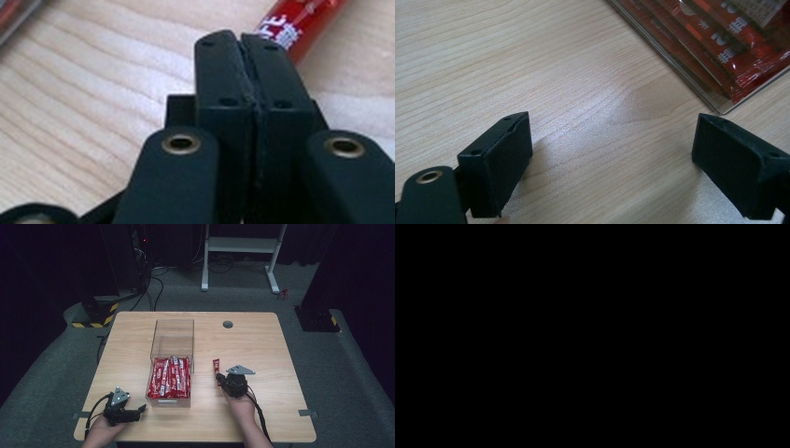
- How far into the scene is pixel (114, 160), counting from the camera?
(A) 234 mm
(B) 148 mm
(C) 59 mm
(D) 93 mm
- B
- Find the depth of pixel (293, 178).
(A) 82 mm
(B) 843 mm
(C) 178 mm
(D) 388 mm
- A
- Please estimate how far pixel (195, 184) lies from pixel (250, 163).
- 22 mm
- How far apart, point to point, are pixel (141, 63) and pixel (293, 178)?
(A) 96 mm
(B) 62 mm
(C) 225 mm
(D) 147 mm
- A
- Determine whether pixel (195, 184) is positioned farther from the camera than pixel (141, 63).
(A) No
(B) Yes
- A
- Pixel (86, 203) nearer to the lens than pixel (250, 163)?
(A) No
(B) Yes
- A
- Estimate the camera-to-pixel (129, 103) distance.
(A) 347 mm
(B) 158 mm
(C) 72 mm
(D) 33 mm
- B
